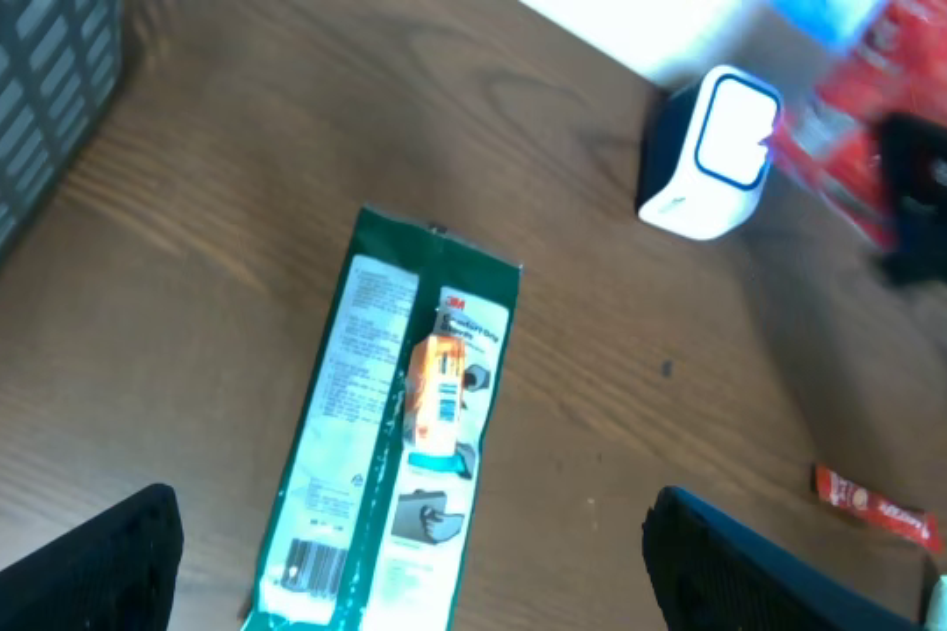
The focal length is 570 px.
What is the distance that the fingertips are from the barcode at (313, 567) in cm? Digits only.
=> 29.4
